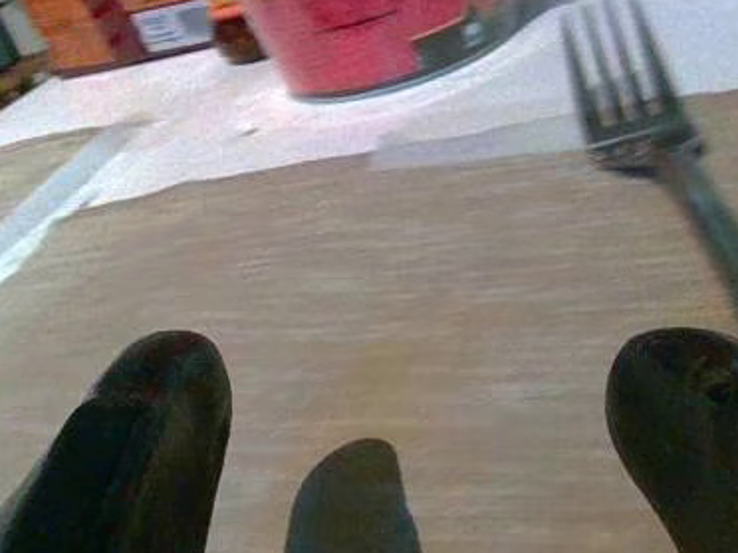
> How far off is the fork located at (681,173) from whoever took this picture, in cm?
17.9 cm.
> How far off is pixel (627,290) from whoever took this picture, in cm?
15.0 cm.
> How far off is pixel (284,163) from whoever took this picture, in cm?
27.4 cm.
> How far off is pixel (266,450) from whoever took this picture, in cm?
14.4 cm.
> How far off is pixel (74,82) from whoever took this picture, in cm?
52.2 cm.
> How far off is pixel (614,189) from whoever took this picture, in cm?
18.4 cm.
